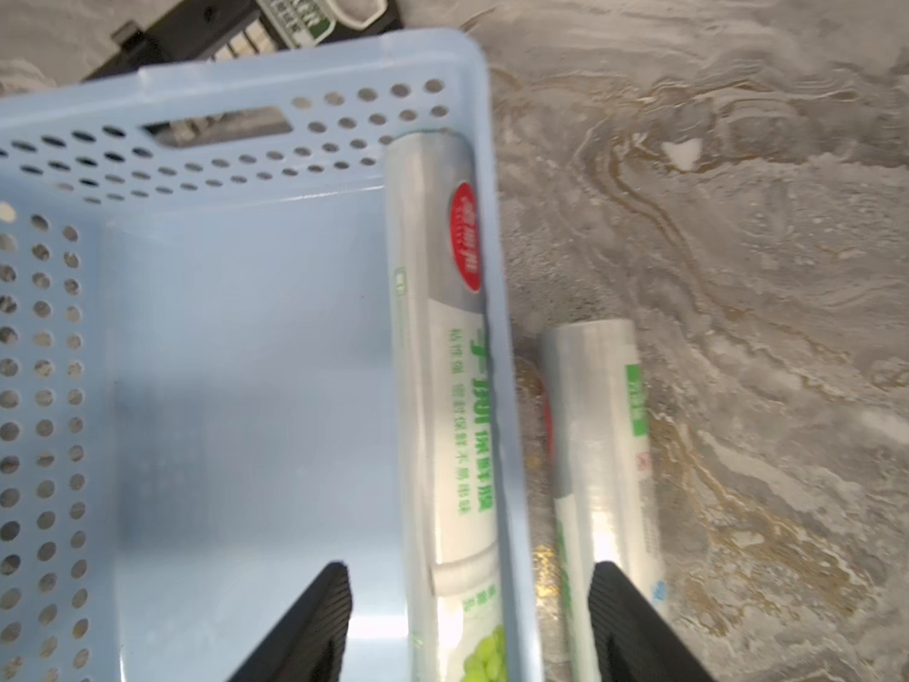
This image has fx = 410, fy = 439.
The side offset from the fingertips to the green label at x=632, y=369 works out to 7.2 cm right.
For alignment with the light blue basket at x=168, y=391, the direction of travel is left.
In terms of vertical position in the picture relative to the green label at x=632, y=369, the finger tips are further down.
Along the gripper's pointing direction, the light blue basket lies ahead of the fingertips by 13.9 cm.
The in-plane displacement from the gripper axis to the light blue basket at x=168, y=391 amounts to 18.2 cm left and 3.4 cm down.
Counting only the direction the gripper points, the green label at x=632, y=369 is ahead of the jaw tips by 10.9 cm.
